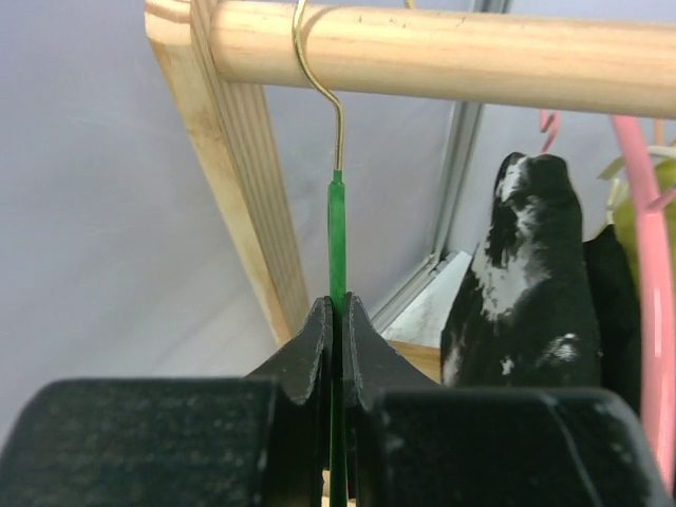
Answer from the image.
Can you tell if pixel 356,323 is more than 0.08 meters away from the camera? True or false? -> true
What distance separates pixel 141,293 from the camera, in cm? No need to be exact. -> 32
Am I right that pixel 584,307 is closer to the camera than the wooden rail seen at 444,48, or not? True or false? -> false
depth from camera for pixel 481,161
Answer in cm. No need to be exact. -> 61
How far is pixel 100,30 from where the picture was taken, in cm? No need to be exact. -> 21
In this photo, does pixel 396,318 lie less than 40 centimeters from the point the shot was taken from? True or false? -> false
